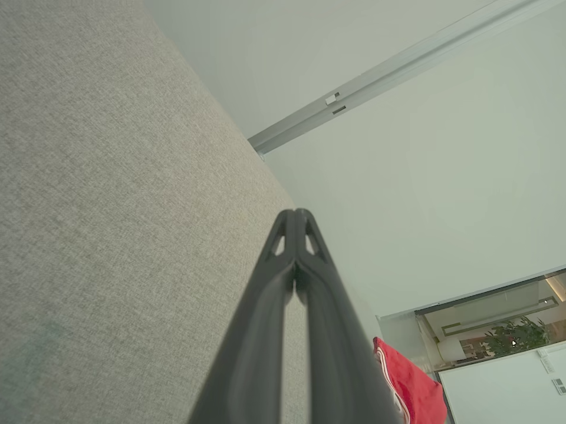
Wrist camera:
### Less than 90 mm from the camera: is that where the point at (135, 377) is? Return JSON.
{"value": false}

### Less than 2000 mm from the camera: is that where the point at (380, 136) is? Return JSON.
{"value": true}

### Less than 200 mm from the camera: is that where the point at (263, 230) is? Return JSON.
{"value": false}

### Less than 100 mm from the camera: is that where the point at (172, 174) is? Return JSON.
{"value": false}

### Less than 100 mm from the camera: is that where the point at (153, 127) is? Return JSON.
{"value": false}

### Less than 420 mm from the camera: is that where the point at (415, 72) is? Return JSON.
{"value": false}

